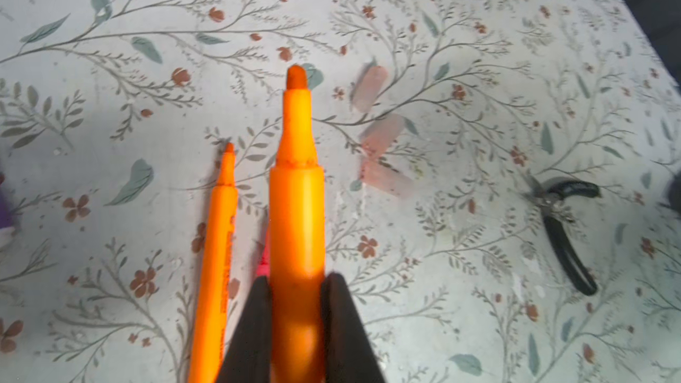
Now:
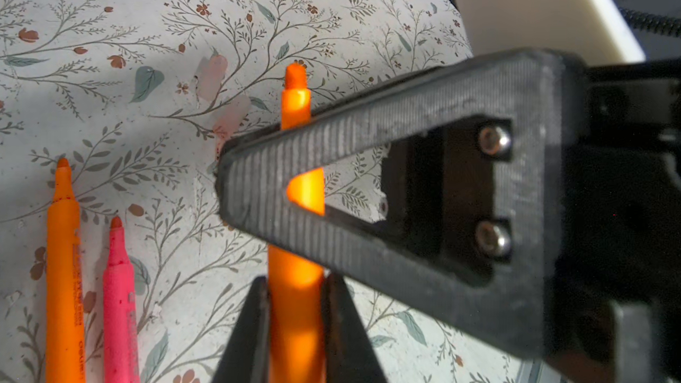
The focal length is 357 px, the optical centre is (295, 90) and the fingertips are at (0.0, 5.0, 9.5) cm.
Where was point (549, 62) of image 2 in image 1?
out of view
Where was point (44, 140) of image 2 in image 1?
[216, 120]
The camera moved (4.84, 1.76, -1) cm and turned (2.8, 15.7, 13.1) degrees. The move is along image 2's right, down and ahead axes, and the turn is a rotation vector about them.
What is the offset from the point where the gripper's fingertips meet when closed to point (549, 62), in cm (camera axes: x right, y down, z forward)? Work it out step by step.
Match in image 1: out of view, so can't triangulate
Depth ≈ 7.9 cm
Right of the camera = (x - centre x) · depth / focal length = (549 - 295) · 7.9 / 357 = 5.6 cm
Down from the camera = (y - centre y) · depth / focal length = (62 - 90) · 7.9 / 357 = -0.6 cm
From the fingertips = (right, down, depth) - fingertips = (5.6, -0.6, 7.9) - (0.0, 5.0, 9.5) = (5.6, -5.6, -1.6) cm
Between the fingers? no
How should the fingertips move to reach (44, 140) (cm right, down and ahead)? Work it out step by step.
Match in image 1: (216, 120)
Lens distortion: small
Corrected for the turn = (216, 120) rotated by (-2.8, -15.7, -13.1) degrees = (116, 173)
Shift in x = 116 - 44 = 72 px
Pixels from centre = 116 - 295 = -179 px
Depth = (focal length · move right - pixels from centre · move ahead) / shift = (357 · 4.84 - (-179) · (-1)) / 72 = (1727.88 - 179) / 72 = 1548.88 / 72 = 21.5 cm
Right of the camera ≈ -15.2 cm
Down from the camera ≈ 2.8 cm
From the fingertips = (right, down, depth) - fingertips = (-15.2, 2.8, 21.5) - (0.0, 5.0, 9.5) = (-15.2, -2.2, 12.0) cm
Between the fingers? no
